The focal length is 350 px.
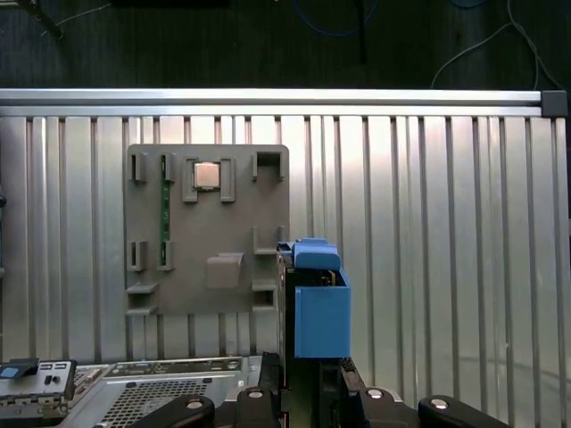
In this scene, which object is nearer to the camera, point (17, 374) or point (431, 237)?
point (17, 374)

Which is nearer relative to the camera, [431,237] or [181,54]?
[431,237]

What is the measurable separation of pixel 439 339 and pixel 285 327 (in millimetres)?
430

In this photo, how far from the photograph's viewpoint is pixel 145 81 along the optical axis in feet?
4.10

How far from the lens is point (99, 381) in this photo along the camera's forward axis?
38.8cm

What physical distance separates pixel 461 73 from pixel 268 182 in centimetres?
123.2

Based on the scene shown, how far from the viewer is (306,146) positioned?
476 millimetres

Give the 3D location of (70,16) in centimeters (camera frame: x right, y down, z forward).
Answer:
(-76.0, -71.3, 123.5)

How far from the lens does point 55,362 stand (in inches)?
12.87

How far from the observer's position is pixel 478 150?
0.49 meters

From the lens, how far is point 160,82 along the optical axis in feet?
4.11

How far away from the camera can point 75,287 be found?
44.4 centimetres

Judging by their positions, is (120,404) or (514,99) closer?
(120,404)

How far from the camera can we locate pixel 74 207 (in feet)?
1.46

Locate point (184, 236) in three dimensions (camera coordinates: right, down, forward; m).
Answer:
(-0.129, 0.024, 0.449)

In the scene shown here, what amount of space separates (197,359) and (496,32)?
1583mm

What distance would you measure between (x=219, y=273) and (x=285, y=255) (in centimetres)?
18.5

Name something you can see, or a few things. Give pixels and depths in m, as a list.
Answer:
- disk (318, 308): 0.124 m
